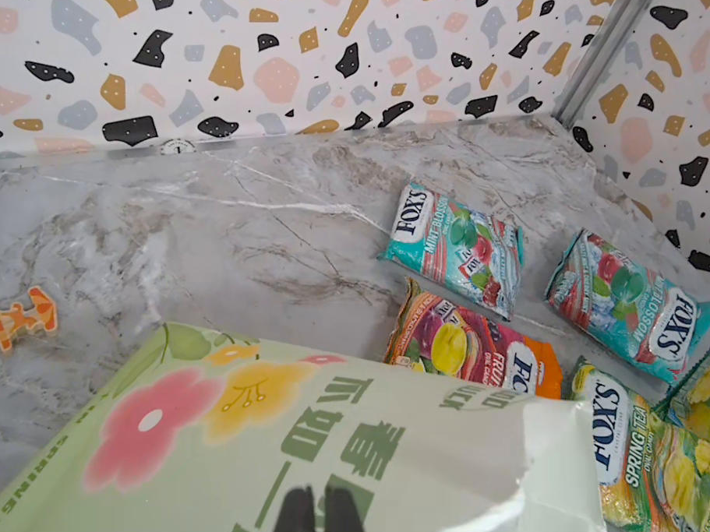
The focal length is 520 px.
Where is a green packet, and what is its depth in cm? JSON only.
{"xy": [660, 471], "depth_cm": 42.7}
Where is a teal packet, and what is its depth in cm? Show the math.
Location: (447, 241)
Edge pixels: (395, 221), (519, 276)
Size in pixels = sqrt((519 - 395)^2 + (276 - 221)^2) = 136 px
True size: about 14.1 cm
Distance from the camera = focal length * true size / size in pixels = 520 * 14.1 / 136 = 53.9 cm
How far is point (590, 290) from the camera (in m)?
0.54
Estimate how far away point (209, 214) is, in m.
0.54
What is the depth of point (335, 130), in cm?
71.3
